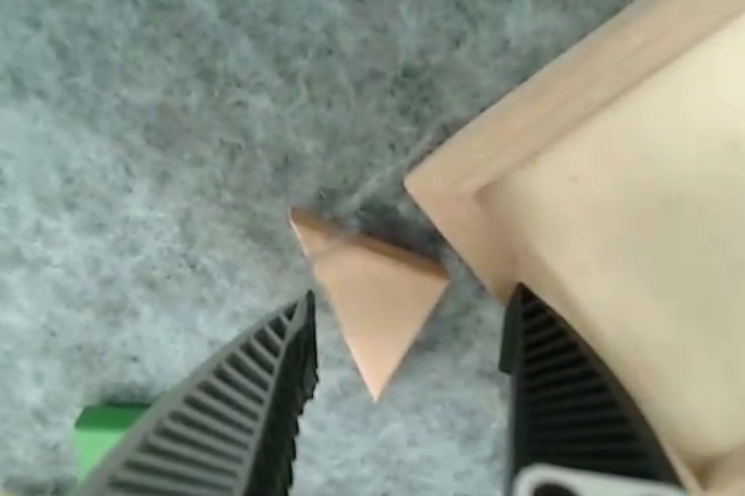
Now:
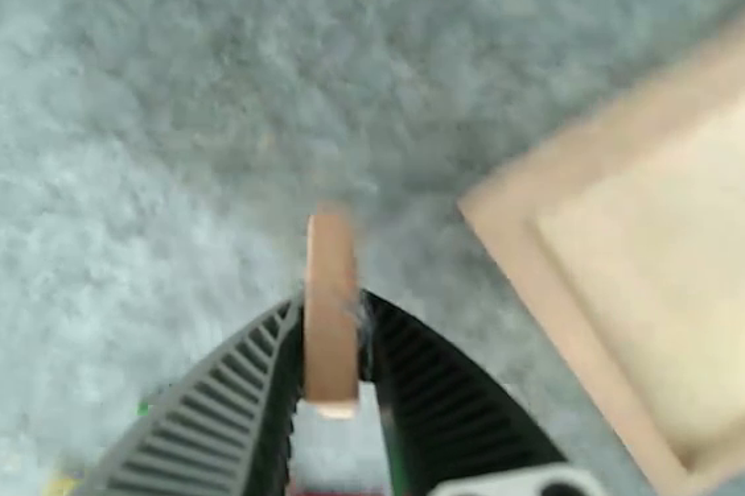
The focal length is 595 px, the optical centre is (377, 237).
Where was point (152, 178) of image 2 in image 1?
[77, 141]
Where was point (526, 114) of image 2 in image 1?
[482, 56]
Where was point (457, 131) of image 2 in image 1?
[407, 79]
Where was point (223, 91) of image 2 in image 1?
[145, 39]
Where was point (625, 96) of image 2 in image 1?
[594, 33]
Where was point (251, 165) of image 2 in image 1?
[182, 124]
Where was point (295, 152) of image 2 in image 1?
[229, 108]
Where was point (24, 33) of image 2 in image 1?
out of view
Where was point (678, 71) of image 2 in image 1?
[652, 0]
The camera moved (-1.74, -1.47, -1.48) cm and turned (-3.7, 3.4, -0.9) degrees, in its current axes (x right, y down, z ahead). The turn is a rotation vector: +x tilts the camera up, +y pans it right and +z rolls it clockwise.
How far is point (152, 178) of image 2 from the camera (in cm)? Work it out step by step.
In image 1: (77, 141)
Lens distortion: small
Without the rotation = (77, 141) rotated by (3.7, -3.4, 0.9) degrees = (29, 92)
Parallax in x = 29 - 152 = -123 px
Pixels from centre = 29 - 377 = -348 px
Depth = (focal length * move right - pixels from centre * move ahead) / parallax = (595 * (-1.74) - (-348) * (-1.48)) / (-123) = (-1035.3 - 515.04) / (-123) = -1550.34 / (-123) = 12.6 cm
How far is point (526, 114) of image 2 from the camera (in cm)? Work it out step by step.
In image 1: (482, 56)
Lens distortion: small
Without the rotation = (482, 56) rotated by (3.7, -3.4, 0.9) degrees = (451, 16)
Parallax in y = 16 - 114 = -98 px
Pixels from centre = 16 - 237 = -221 px
Depth = (focal length * move down - pixels from centre * move ahead) / parallax = (595 * (-1.47) - (-221) * (-1.48)) / (-98) = (-874.65 - 327.08) / (-98) = -1201.73 / (-98) = 12.3 cm
